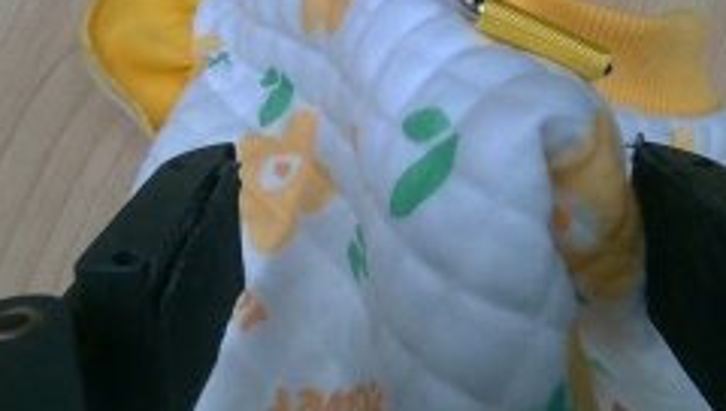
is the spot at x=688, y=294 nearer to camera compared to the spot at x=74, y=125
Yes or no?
yes
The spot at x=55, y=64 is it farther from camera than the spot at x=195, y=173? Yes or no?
yes
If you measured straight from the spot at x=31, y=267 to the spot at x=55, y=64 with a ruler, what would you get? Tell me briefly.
The real-world distance between the spot at x=31, y=267 and the spot at x=55, y=64 is approximately 0.058 meters.
